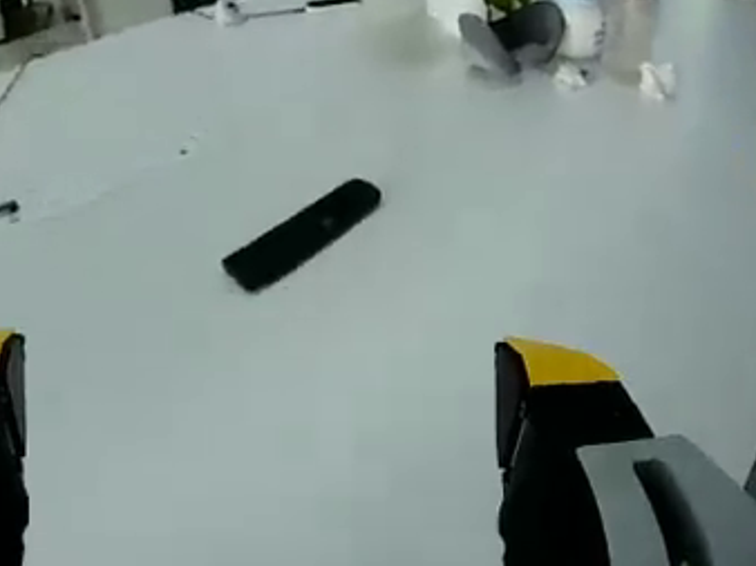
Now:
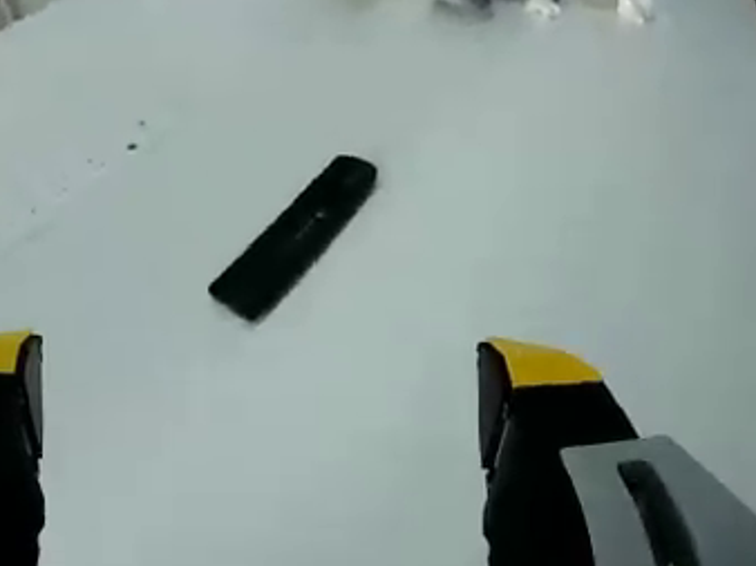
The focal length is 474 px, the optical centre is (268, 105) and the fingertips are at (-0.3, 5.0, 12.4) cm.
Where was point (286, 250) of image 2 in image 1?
[293, 243]
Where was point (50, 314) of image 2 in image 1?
[80, 276]
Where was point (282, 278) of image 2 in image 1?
[285, 265]
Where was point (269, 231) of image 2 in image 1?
[282, 226]
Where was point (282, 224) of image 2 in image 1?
[294, 223]
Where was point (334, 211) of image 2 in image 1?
[339, 220]
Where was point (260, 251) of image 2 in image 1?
[271, 241]
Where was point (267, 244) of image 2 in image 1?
[278, 236]
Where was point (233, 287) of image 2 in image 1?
[242, 264]
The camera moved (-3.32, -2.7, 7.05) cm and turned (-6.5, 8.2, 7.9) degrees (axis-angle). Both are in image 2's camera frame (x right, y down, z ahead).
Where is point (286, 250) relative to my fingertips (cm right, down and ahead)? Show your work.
Match in image 1: (293, 243)
Lens distortion: small
With the camera's turn undone = (293, 243) rotated by (6.5, -8.2, -7.9) degrees = (240, 186)
Shift in y = 186 − 250 = -64 px
Pixels from centre = 186 − 105 = 81 px
Depth = (focal length × move down − pixels from centre × move ahead) / shift = (474 × (-2.7) − 81 × 7.05) / (-64) = (-1279.8 − 571.05) / (-64) = -1850.85 / (-64) = 28.9 cm
Right of the camera ≈ 1.1 cm
Down from the camera ≈ 9.2 cm
Offset = (right, down, depth) − fingertips = (1.1, 9.2, 28.9) − (-0.3, 5.0, 12.4) = (1.4, 4.2, 16.5) cm
Would the fingertips close on that exact spot? no
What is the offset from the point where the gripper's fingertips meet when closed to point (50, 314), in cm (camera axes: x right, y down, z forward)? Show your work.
Match in image 1: (80, 276)
Lens distortion: too large to triangulate
Depth by eye ≈ 28.5 cm
Right of the camera ≈ -15.3 cm
Down from the camera ≈ 14.7 cm
Offset = (right, down, depth) − fingertips = (-15.3, 14.7, 28.5) − (-0.3, 5.0, 12.4) = (-15.0, 9.7, 16.1) cm
Would the fingertips close on that exact spot? no
